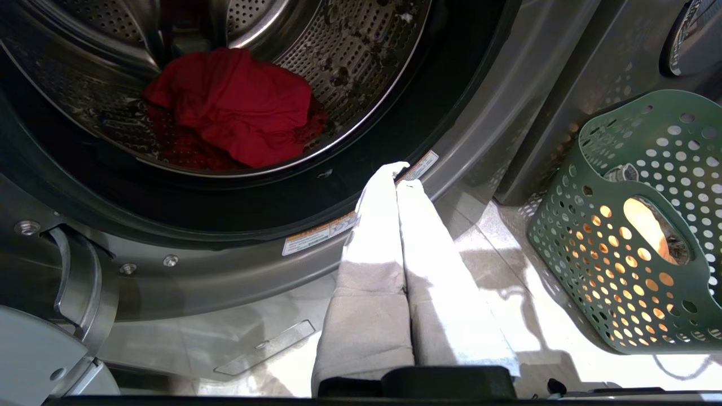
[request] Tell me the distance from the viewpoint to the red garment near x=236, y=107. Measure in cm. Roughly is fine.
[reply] I'd say 60 centimeters.
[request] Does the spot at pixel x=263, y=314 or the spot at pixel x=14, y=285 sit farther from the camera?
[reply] I'd go with the spot at pixel x=263, y=314.
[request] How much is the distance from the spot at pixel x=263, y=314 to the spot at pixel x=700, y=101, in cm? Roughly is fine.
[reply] Estimated: 80 centimeters.
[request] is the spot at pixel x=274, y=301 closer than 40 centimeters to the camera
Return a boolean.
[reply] False
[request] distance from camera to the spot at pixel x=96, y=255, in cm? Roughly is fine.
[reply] Maybe 29 centimeters.
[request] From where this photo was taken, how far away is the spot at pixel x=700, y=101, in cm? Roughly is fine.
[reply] Looks like 62 centimeters.
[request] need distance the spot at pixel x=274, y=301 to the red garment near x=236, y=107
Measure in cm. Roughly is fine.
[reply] Straight line: 32 centimeters.
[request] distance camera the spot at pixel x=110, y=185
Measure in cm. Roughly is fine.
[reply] Close to 29 centimeters.
